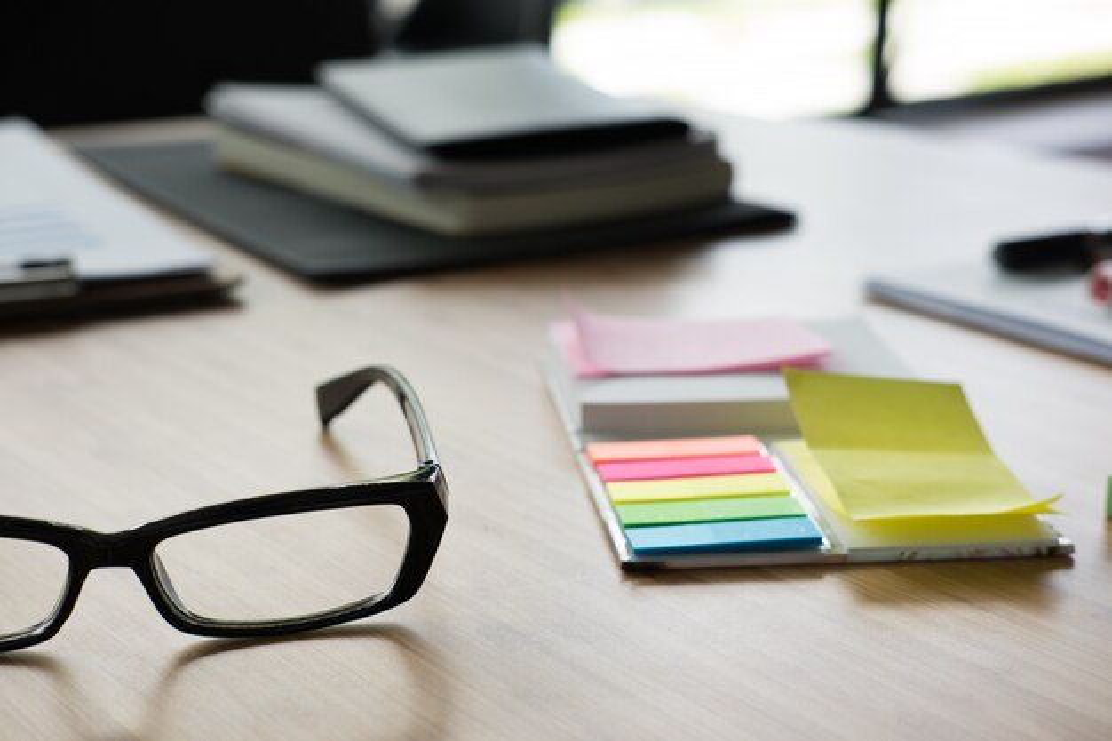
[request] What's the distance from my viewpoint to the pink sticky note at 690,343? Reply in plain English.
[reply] That's 63.7 cm.
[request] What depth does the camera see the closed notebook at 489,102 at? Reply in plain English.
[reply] About 83.1 cm.
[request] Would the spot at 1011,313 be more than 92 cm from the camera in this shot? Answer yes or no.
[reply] No.
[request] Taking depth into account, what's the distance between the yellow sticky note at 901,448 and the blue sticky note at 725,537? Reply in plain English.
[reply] Looks like 5.9 cm.
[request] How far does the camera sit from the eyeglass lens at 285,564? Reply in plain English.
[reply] The camera is 52.7 cm from the eyeglass lens at 285,564.
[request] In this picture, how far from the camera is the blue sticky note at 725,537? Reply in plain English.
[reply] 52.8 cm from the camera.
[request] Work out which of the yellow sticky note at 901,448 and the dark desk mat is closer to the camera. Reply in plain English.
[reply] It looks like the yellow sticky note is nearer.
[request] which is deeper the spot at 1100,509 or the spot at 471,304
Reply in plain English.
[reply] Probably the spot at 471,304.
